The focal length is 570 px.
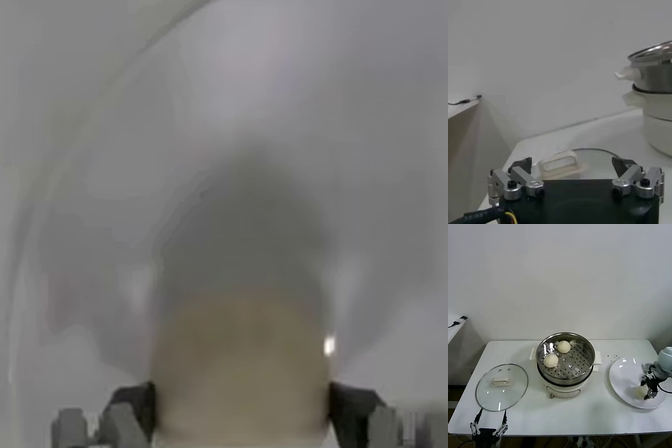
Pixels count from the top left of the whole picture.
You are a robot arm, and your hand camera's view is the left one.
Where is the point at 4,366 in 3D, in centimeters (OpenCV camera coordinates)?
(-9.6, 6.2, 24.0)

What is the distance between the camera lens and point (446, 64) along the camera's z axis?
0.24 meters

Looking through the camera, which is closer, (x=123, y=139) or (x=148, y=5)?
(x=123, y=139)

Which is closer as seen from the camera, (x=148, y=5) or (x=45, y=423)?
(x=45, y=423)

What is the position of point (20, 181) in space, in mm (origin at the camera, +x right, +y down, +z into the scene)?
(-88, -18, 243)

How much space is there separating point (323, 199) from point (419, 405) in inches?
3.92

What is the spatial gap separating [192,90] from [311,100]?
0.162 ft

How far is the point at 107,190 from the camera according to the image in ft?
0.73

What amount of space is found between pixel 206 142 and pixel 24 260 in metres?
0.09

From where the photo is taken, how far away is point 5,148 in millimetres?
243

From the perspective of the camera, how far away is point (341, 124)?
0.785 ft

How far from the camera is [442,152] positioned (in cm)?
24.2

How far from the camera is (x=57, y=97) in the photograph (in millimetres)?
244

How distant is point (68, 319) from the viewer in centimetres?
22.5

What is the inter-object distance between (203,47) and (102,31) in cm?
5.1

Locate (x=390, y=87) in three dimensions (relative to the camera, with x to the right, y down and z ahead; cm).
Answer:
(6.8, -5.6, 23.8)

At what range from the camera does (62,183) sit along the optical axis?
0.717ft

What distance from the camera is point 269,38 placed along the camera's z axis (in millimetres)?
228

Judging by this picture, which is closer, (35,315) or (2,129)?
(35,315)

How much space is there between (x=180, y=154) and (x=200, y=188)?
16 millimetres

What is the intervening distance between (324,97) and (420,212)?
6.4cm
